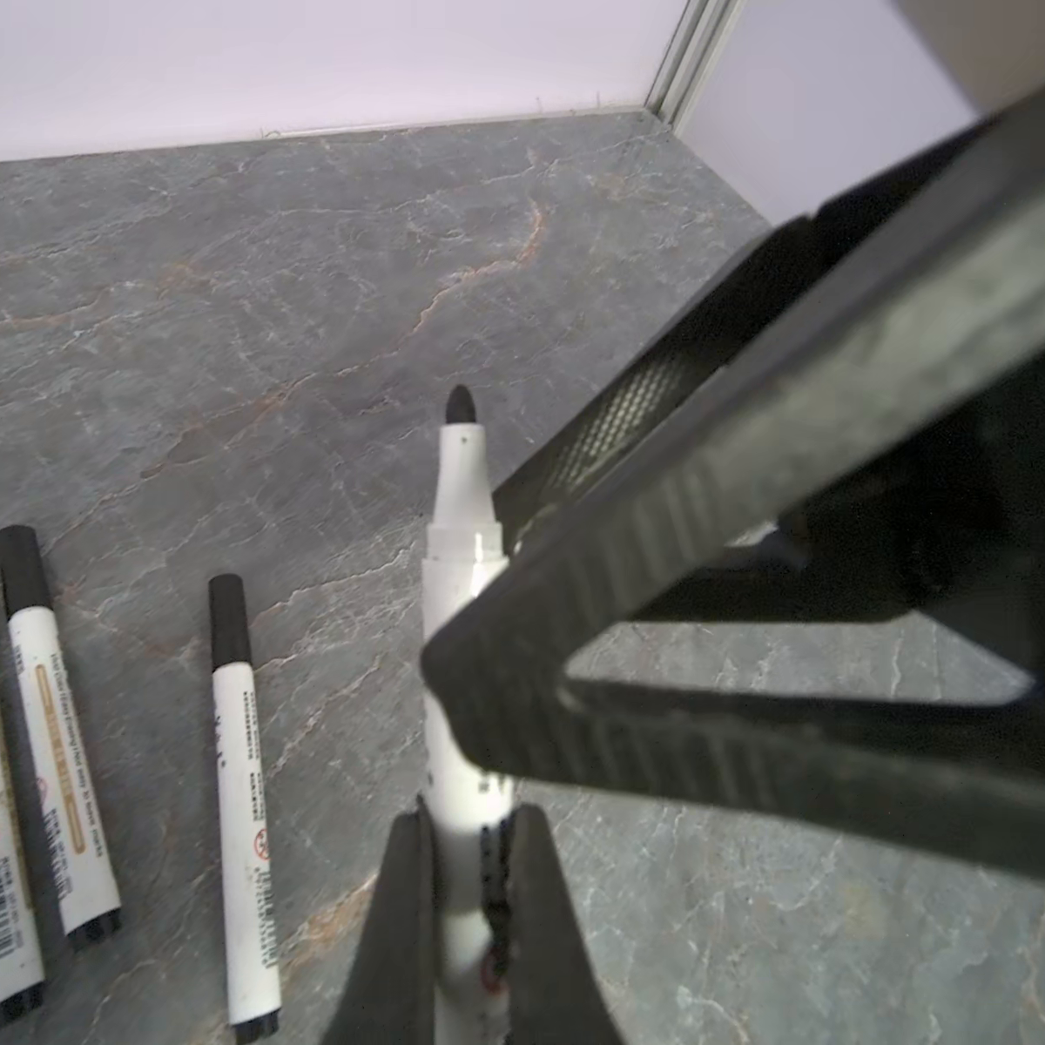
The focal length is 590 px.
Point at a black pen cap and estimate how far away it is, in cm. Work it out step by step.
Position in the image: (227, 600)
Edge pixels: (225, 574), (232, 662)
Span in the image = √((232 - 225)² + (662 - 574)²) = 88 px
Real span ≈ 3.2 cm
Distance from the camera = focal length · real span / span in the image = 590 · 3.2 / 88 = 21.5 cm
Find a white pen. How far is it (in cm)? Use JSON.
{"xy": [471, 796], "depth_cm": 8.7}
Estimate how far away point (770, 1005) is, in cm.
20.8
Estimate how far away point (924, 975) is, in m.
0.224
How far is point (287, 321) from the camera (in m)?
0.321
